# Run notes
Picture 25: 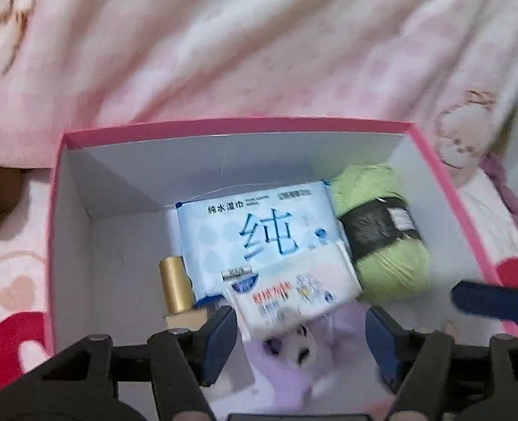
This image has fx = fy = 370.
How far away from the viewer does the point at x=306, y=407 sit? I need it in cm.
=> 24.7 cm
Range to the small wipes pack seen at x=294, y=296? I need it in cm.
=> 23.6 cm
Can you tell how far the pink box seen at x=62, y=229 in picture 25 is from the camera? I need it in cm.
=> 21.1 cm
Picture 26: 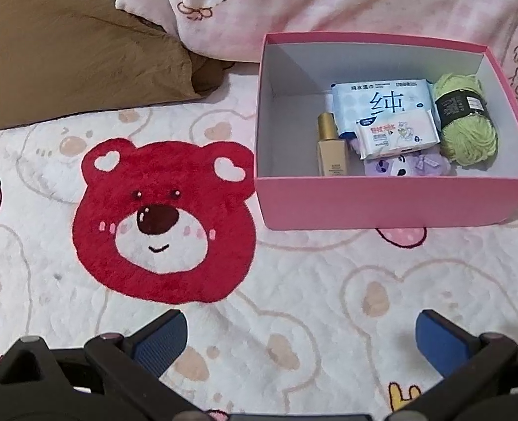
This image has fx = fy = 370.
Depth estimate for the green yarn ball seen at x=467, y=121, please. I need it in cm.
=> 35.7 cm
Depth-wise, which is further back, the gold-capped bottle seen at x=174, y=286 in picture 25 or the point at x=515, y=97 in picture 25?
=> the point at x=515, y=97 in picture 25
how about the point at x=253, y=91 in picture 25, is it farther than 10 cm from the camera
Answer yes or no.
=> yes
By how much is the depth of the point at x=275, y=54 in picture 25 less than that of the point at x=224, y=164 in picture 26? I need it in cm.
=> 16.6 cm
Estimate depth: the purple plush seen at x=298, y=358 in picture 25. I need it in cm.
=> 23.9 cm
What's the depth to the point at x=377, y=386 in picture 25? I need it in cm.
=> 26.8 cm
